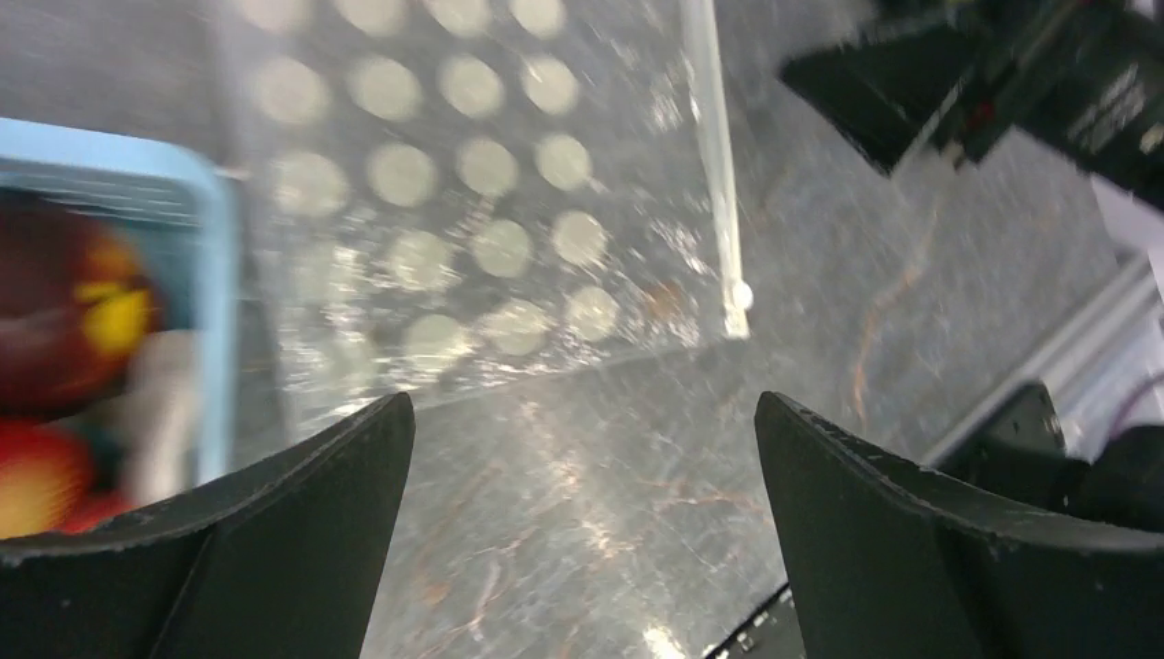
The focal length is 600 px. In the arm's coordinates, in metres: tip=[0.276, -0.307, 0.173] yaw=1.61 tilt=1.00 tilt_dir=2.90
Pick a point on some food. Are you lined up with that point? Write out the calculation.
Food: pixel (78, 298)
Spot straight below the gripper: (461, 385)
Offset right in the picture: about -0.131 m
Offset up in the picture: about 0.031 m
Picture right, in the arm's axes = (cos(yaw), sin(yaw)) = (cos(1.61), sin(1.61)) = (-0.039, 0.999)
Picture up, in the arm's axes = (-sin(yaw), cos(yaw)) = (-0.999, -0.039)
Move = offset right * picture right + offset up * picture up = -0.131 * (-0.039, 0.999) + 0.031 * (-0.999, -0.039) = (-0.026, -0.132) m
Goal = tip + move = (0.276, -0.307) + (-0.026, -0.132) = (0.250, -0.439) m
Distance to move = sqrt((-0.026)^2 + (-0.132)^2) = 0.135 m
Lined up (within 0.02 m)? 0.135 >= 0.02, so no
